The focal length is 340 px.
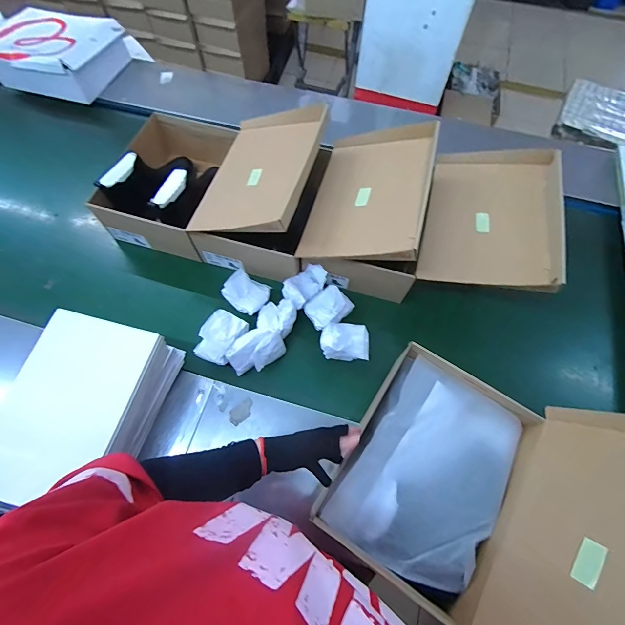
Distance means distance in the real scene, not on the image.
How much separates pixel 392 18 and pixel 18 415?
6.234ft

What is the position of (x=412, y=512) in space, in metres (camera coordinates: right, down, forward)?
(0.161, 0.321, 0.552)

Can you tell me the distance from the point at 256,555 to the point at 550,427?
1.675 feet

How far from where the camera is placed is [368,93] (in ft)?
5.800

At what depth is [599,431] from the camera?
0.489m

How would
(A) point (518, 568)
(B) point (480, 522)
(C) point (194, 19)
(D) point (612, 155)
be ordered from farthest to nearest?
(C) point (194, 19) → (D) point (612, 155) → (B) point (480, 522) → (A) point (518, 568)

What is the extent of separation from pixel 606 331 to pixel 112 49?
1.647m

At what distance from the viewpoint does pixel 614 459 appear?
1.499 ft

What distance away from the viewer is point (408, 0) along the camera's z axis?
1425 millimetres

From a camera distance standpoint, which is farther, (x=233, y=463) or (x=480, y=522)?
(x=480, y=522)

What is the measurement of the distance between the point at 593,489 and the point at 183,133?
120.1 cm

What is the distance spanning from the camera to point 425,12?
143.3cm

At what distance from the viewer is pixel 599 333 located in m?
0.824

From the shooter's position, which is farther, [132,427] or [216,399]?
[216,399]

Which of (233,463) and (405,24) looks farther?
(405,24)

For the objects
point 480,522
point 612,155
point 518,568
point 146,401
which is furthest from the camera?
point 612,155

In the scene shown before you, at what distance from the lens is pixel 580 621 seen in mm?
401

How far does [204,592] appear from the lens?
214 millimetres

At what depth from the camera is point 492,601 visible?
0.467 m

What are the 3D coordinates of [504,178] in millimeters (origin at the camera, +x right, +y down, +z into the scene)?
(465, -324, 831)

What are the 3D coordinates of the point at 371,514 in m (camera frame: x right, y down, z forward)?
(0.096, 0.326, 0.554)

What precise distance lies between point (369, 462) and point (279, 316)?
342mm

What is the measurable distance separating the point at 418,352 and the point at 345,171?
457 mm
